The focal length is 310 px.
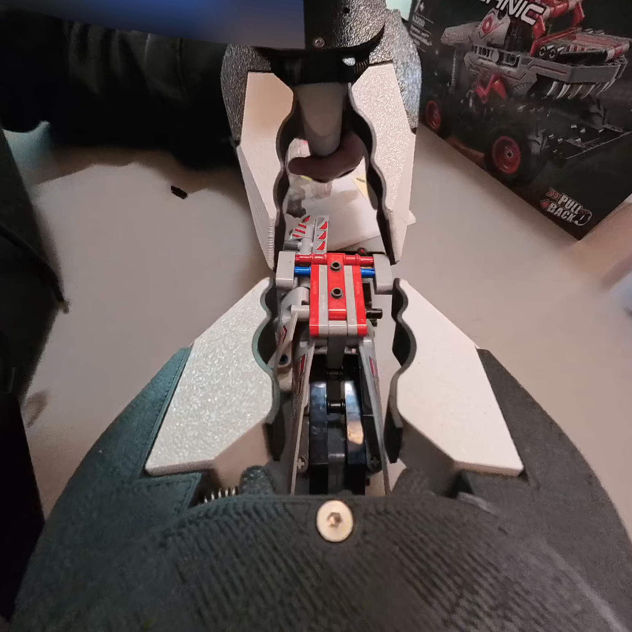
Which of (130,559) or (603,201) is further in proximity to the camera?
(603,201)

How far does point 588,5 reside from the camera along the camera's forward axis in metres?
0.182

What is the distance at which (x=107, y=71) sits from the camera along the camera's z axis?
26.7 centimetres

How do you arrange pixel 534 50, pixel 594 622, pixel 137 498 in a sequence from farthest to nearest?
pixel 534 50
pixel 137 498
pixel 594 622

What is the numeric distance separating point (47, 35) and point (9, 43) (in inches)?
1.09

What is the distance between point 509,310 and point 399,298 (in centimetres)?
16.5

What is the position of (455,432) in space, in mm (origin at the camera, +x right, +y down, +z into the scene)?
(31, 26, 67)

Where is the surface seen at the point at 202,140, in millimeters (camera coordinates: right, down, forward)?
(-107, -170, 300)

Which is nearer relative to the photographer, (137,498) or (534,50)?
(137,498)

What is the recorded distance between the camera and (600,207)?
0.762ft

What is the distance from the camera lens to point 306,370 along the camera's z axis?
0.132 metres

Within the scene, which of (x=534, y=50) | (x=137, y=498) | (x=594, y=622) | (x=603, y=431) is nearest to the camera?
(x=594, y=622)

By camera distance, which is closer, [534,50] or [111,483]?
[111,483]

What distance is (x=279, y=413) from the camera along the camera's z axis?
0.076 meters

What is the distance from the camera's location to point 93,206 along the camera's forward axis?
0.293 metres

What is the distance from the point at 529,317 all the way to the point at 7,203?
1.233ft

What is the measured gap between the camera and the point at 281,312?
14.5 cm

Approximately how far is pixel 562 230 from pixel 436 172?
13.0 cm

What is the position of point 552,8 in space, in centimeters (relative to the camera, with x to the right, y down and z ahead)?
(16.7, -21.6, 19.8)

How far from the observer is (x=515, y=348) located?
0.712ft

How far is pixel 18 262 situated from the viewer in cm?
21.7

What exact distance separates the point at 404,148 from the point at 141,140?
0.299 meters

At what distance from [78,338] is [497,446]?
268 millimetres
